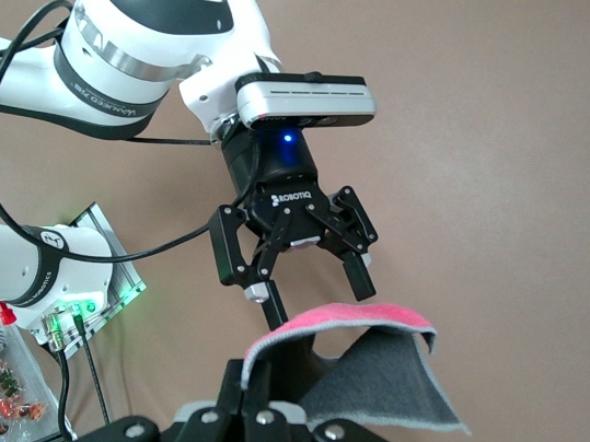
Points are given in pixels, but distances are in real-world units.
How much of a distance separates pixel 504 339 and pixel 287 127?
0.406 meters

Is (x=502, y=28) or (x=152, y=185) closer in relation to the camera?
(x=502, y=28)

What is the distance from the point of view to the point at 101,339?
0.720 metres

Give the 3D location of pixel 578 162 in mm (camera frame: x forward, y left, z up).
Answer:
(557, -365, 75)

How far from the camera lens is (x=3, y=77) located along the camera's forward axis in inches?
12.98

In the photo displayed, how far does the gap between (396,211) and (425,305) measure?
5.37 inches

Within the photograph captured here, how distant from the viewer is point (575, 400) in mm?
519

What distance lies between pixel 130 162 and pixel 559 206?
2.209ft

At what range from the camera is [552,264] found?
0.548m

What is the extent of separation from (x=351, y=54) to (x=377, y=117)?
0.114 m

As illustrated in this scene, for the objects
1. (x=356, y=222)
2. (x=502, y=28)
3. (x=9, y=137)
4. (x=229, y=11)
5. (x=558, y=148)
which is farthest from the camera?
(x=9, y=137)

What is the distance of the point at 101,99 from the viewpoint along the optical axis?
35.5cm

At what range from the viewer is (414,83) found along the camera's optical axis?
632 millimetres

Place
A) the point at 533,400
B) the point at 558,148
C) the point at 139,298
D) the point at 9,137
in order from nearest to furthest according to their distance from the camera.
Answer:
the point at 533,400 < the point at 558,148 < the point at 139,298 < the point at 9,137

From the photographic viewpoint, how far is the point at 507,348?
54.7 cm

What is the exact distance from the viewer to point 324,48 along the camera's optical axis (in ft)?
2.235

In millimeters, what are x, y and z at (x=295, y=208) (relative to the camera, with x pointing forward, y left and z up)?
(366, 0, 11)

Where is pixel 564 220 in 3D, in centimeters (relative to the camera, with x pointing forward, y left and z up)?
(55.2, -34.4, 0.1)

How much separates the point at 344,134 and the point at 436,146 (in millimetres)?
134

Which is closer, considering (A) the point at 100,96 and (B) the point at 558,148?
(A) the point at 100,96

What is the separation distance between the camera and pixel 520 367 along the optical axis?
0.540m

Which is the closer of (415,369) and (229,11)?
(415,369)

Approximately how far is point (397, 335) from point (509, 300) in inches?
16.73
